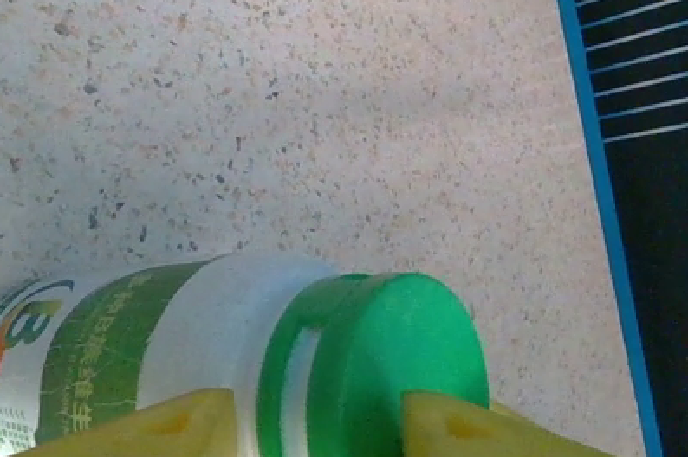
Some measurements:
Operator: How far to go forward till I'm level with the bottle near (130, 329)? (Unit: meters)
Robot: 0.024
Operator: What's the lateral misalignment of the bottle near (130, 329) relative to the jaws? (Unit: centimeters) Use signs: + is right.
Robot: -3.2
